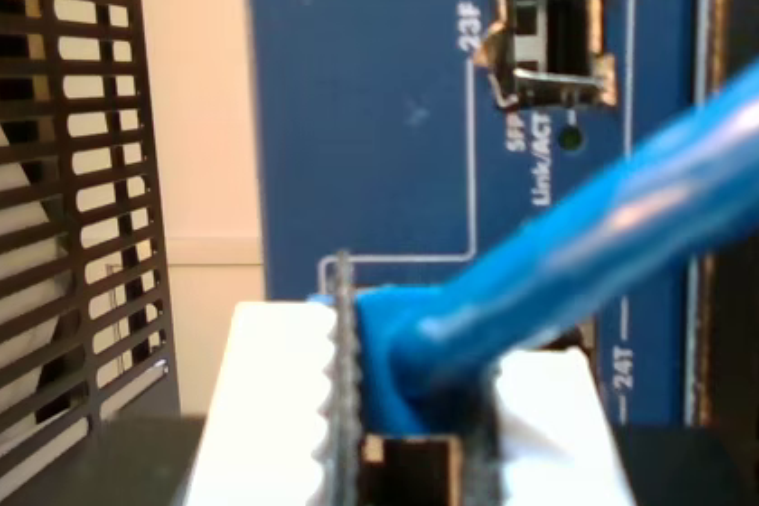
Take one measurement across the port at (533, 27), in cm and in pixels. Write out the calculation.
True size ≈ 1.1 cm
Opposite edges: (491, 29), (603, 25)
Apparent size = √((603 - 491)² + (29 - 25)²) = 112 px
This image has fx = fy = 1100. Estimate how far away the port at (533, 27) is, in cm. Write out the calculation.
Depth = focal length × true size / apparent size = 1100 × 1.1 / 112 = 10.8 cm
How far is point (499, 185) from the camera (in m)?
0.113
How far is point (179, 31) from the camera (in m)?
1.789
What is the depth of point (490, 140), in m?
0.112
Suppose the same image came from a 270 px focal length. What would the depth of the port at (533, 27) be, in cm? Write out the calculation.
Depth = focal length × true size / apparent size = 270 × 1.1 / 112 = 2.7 cm
